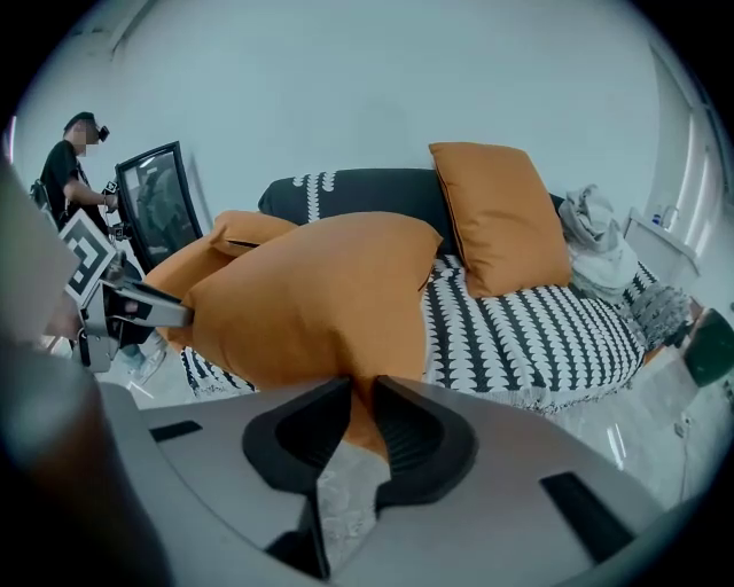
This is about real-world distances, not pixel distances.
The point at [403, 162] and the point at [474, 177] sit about 27.1 centimeters from each other.
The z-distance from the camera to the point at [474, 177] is 39.6 centimeters.
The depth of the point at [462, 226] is 43.0 centimeters.
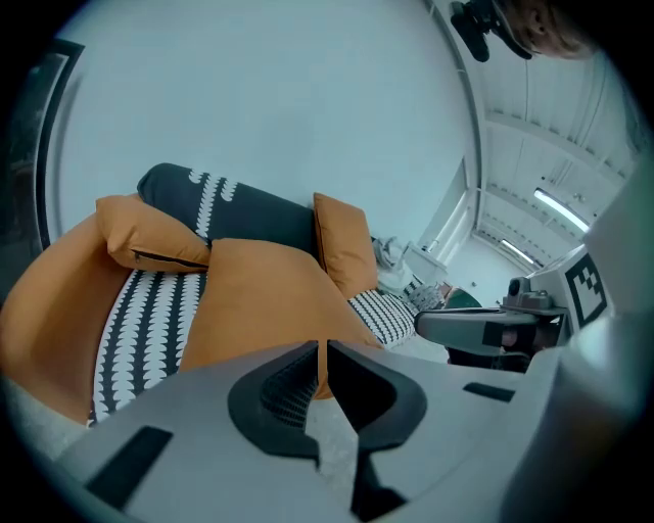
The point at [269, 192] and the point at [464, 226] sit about 478.2 centimeters from each other.
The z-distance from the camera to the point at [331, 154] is 66.6 centimeters.
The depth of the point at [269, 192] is 61.6 centimeters.
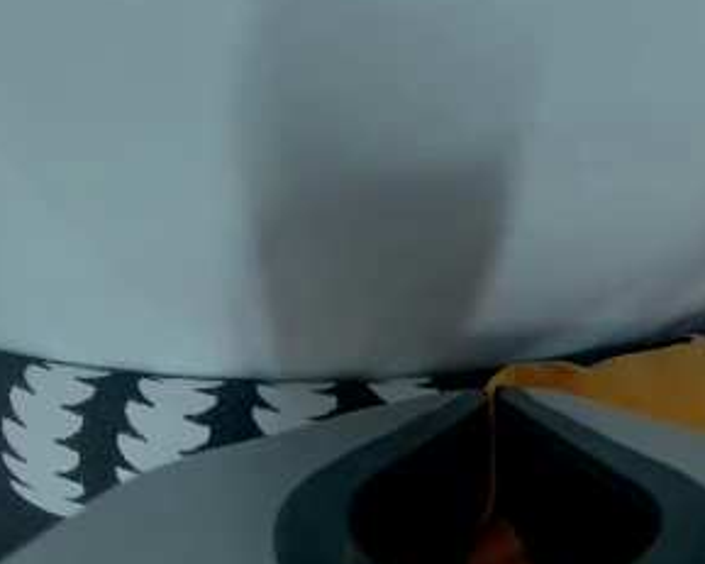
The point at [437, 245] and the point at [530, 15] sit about 9.4 centimeters from each other.
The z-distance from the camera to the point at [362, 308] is 18.0 centimeters.
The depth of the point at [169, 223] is 13.3 centimeters.
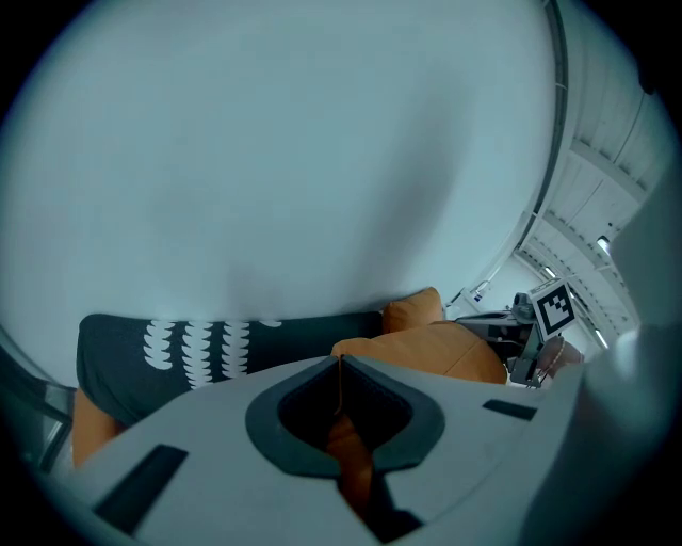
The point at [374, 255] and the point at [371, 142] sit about 21.8 centimeters from each other.
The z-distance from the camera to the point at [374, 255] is 35.0 centimeters.
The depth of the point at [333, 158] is 18.6 centimeters.
